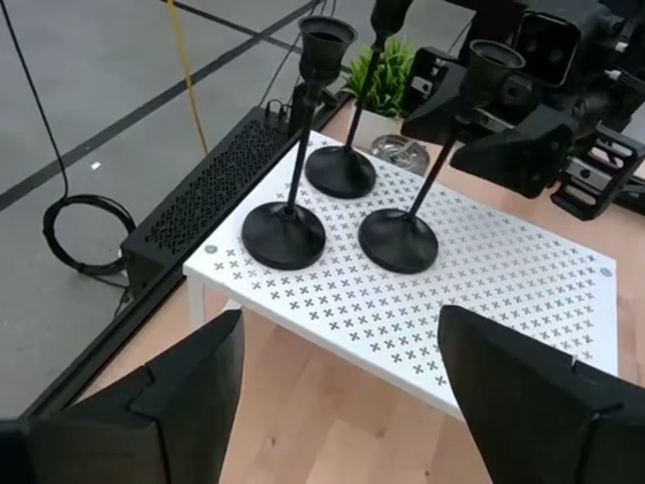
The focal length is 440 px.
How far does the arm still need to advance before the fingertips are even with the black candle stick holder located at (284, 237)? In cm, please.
~22.1 cm.

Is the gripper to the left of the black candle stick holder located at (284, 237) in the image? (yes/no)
No.

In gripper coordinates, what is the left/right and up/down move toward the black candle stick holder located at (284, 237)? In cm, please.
2.2 cm to the left, 5.2 cm down.

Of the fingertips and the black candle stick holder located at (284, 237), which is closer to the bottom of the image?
The fingertips.

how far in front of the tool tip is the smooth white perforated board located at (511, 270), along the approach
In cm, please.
~24.5 cm.

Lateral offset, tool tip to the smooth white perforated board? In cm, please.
17.1 cm to the right.

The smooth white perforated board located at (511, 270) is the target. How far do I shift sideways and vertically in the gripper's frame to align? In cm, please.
17.1 cm to the right, 9.0 cm down.

